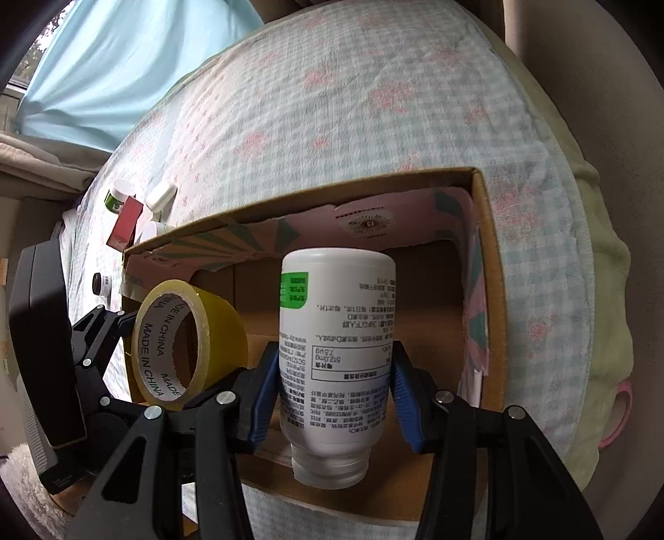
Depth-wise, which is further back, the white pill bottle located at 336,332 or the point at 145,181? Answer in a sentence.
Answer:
Between the white pill bottle located at 336,332 and the point at 145,181, the more distant from the lens is the point at 145,181.
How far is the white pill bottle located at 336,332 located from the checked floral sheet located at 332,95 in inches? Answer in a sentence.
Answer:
The straight-line distance between the white pill bottle located at 336,332 and the checked floral sheet located at 332,95 is 10.9 inches.
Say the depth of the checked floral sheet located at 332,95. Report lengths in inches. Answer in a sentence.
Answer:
The distance between the lens and the checked floral sheet located at 332,95 is 9.3 inches.
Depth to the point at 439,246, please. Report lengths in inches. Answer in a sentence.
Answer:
The point at 439,246 has a depth from the camera of 7.0 inches.
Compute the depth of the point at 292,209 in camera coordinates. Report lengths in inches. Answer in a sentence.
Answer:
The distance between the lens and the point at 292,209 is 5.1 inches.
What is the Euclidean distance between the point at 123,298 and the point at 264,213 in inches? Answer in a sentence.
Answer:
The vector from the point at 123,298 to the point at 264,213 has a length of 8.2 inches.
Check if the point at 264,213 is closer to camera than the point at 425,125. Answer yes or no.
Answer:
yes
